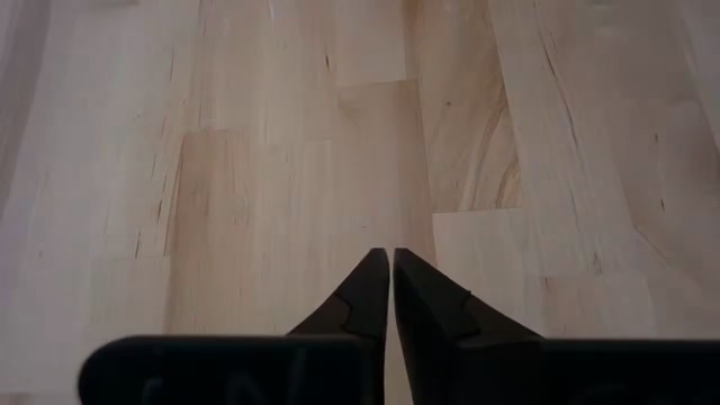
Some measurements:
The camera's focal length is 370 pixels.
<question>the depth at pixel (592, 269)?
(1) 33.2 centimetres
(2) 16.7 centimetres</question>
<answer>(2) 16.7 centimetres</answer>
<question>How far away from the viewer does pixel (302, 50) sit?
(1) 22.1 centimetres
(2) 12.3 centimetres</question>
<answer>(1) 22.1 centimetres</answer>
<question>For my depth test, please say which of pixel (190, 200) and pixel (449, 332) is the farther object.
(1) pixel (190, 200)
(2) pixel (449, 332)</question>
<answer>(1) pixel (190, 200)</answer>
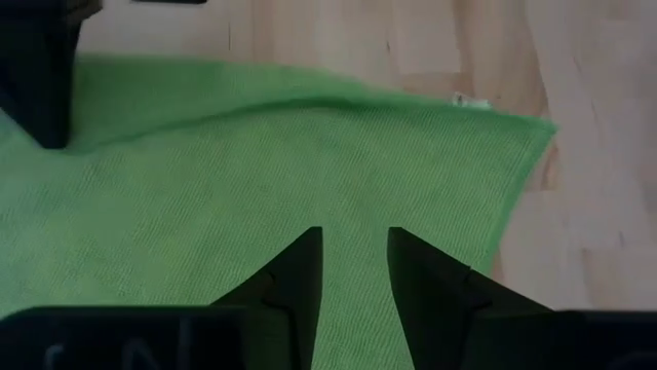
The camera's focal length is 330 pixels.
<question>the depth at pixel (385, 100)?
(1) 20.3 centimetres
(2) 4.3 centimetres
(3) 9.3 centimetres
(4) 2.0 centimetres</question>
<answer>(1) 20.3 centimetres</answer>
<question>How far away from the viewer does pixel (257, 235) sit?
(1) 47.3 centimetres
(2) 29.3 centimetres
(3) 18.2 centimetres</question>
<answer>(3) 18.2 centimetres</answer>
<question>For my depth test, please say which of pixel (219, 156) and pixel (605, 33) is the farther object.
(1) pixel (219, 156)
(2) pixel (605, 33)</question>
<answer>(2) pixel (605, 33)</answer>
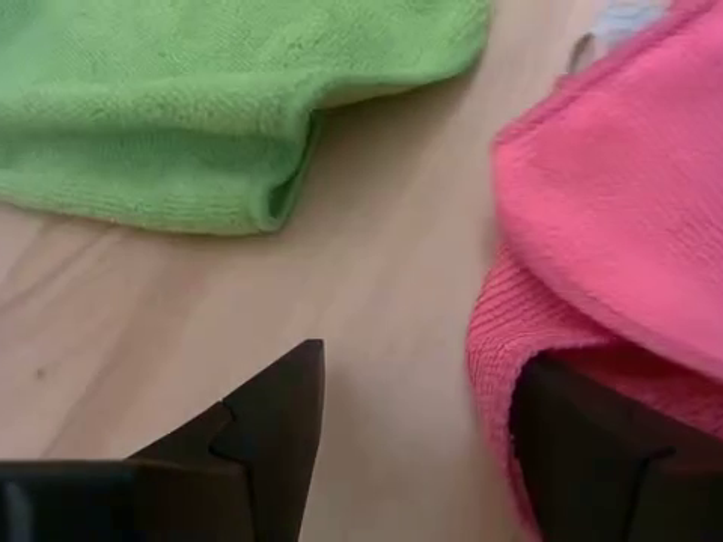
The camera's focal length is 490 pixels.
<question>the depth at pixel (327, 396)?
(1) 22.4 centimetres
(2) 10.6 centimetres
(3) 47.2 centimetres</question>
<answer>(2) 10.6 centimetres</answer>
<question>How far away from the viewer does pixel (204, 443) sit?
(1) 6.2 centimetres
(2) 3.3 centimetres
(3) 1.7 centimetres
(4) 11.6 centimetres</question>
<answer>(1) 6.2 centimetres</answer>
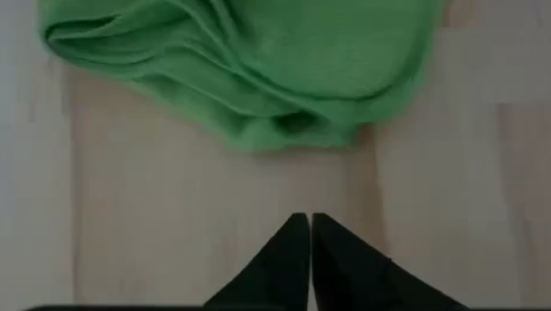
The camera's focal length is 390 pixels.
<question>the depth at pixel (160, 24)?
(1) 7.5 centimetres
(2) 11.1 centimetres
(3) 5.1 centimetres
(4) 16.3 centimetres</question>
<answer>(4) 16.3 centimetres</answer>
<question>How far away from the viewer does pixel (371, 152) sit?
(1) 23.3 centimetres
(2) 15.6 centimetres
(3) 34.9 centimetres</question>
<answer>(2) 15.6 centimetres</answer>
